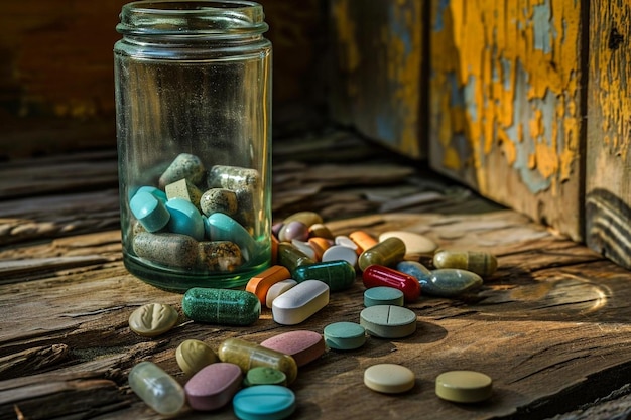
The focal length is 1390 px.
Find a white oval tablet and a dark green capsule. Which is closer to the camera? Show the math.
White oval tablet: at (411, 242), depth ≈ 44.4 cm
Dark green capsule: at (221, 306), depth ≈ 38.6 cm
Compare the depths: 38.6 < 44.4
Closer to the camera: dark green capsule
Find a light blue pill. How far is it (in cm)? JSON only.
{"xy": [231, 233], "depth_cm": 40.8}
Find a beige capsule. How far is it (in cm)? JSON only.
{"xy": [467, 261], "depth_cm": 42.3}
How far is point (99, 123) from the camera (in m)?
0.564
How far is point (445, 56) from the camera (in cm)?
51.1
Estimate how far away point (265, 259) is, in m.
0.422
